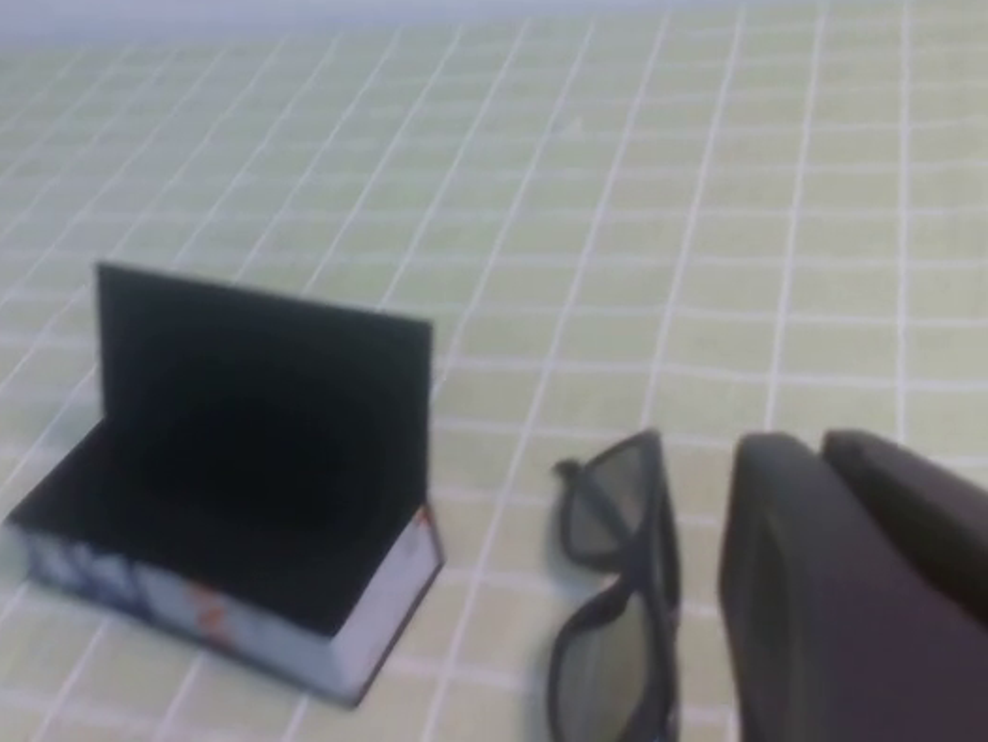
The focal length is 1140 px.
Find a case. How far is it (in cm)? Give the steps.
Position in the image: (254, 498)
Endpoints: (190, 639), (309, 302)
Size in the image = √((309 − 190)² + (639 − 302)²) = 357 px
Actual size ≈ 14.0 cm
Distance from the camera = focal length × actual size ÷ size in the image = 1140 × 14.0 ÷ 357 = 44.7 cm
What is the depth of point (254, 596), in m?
0.410
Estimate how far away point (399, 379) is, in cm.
42.0
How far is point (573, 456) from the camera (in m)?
0.490
